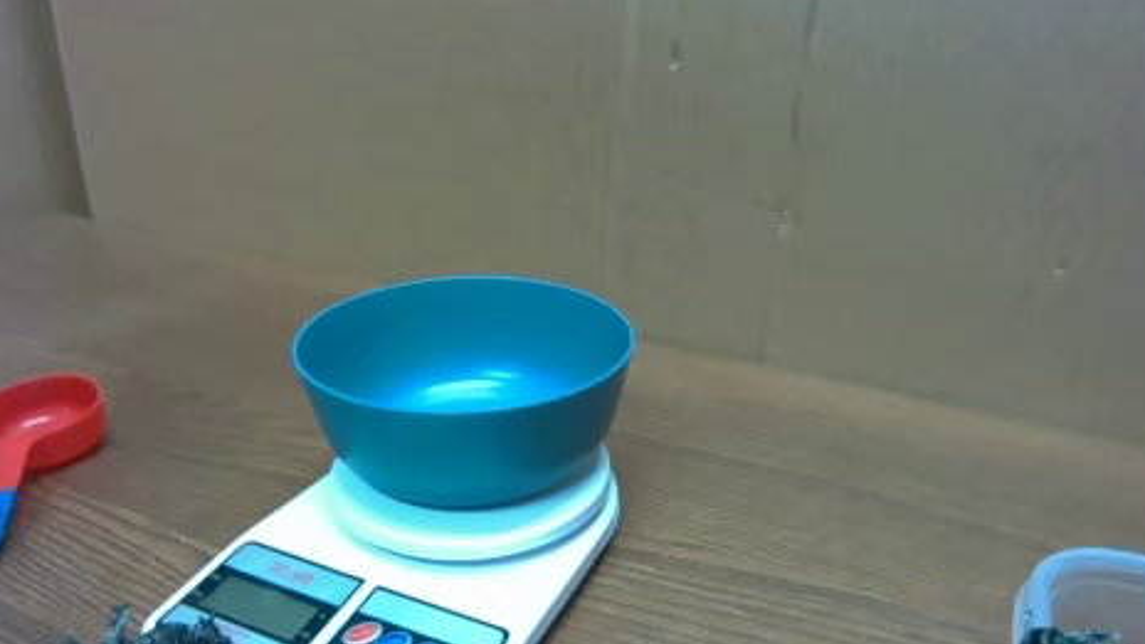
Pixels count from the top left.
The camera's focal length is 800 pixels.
The true width of the bright blue bowl near (462, 366) is 13.6 cm.
Seen from the camera, the white scale near (386, 600) lies at a depth of 34.2 cm.
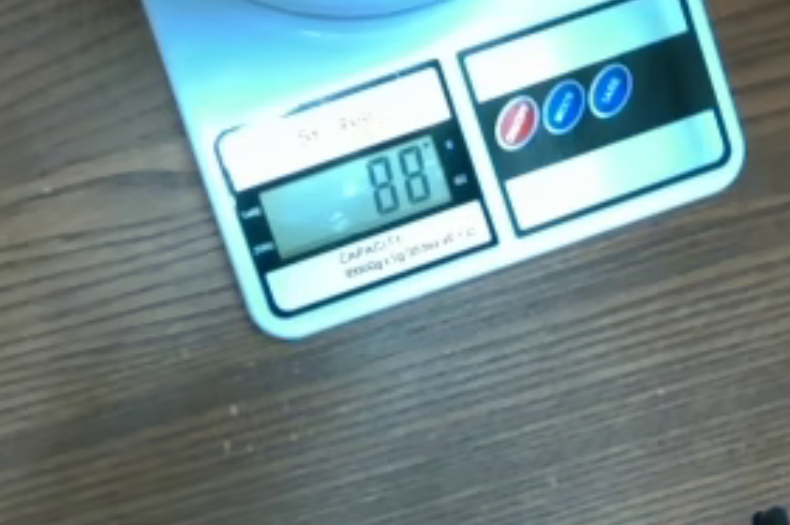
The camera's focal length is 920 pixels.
The true width of the display near (369, 192) is 2.0 cm.
Seen from the camera, the display near (369, 192) lies at a depth of 26.1 cm.
